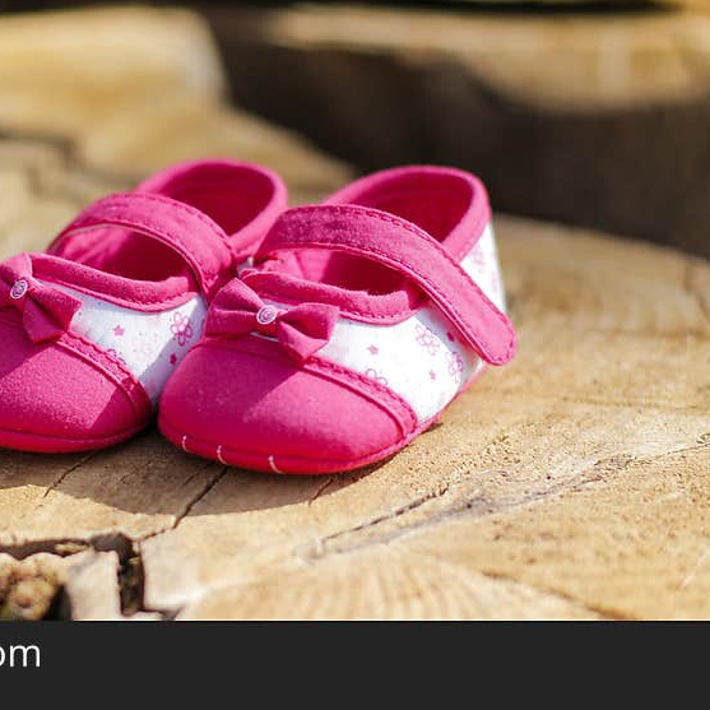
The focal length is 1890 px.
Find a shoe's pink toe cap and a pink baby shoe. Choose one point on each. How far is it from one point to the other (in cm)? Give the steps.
Shoe's pink toe cap: at (272, 414), depth: about 42.9 cm
Pink baby shoe: at (100, 311), depth: about 45.4 cm
Offset in the image plane: about 4.6 cm
Depth offset = 45.4 - 42.9 = 2.5 cm
Straight-line distance = sqrt(offset in the image plane^2 + depth offset^2) = sqrt(4.6^2 + 2.5^2) = 5.2 cm
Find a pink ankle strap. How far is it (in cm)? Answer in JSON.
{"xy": [403, 260], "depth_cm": 45.1}
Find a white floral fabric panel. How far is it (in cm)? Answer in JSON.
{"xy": [418, 344], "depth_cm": 45.0}
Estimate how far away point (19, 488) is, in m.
0.433
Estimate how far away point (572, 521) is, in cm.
41.5
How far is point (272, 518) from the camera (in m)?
0.421
